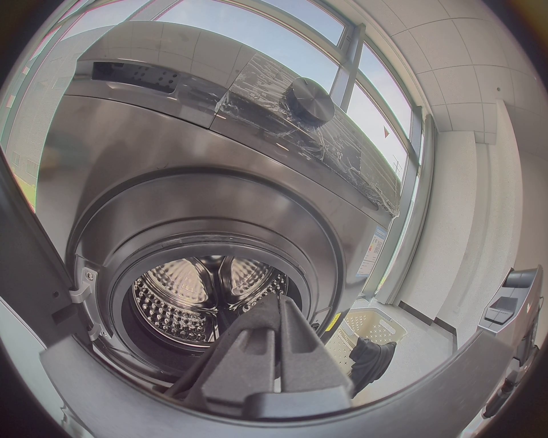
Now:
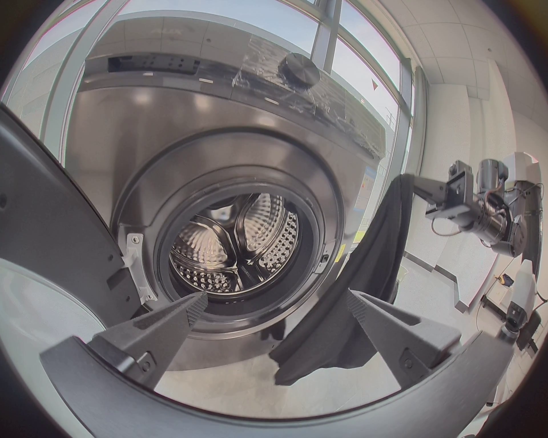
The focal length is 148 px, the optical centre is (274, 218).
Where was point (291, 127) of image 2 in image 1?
[288, 175]
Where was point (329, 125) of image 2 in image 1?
[338, 176]
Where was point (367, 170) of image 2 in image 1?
[377, 230]
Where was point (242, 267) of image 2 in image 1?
[222, 312]
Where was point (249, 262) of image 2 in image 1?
[231, 307]
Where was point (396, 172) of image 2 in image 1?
[400, 223]
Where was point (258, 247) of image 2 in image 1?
[244, 293]
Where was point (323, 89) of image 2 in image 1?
[337, 129]
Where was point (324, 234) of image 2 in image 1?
[317, 302]
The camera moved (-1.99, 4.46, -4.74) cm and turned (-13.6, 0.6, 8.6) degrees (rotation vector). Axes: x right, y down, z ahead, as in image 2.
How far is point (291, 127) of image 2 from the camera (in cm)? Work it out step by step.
In image 1: (288, 175)
Lens distortion: too large to triangulate
Estimated depth ≈ 18.8 cm
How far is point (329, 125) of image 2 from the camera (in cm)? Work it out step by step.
In image 1: (338, 176)
Lens distortion: too large to triangulate
Estimated depth ≈ 20.9 cm
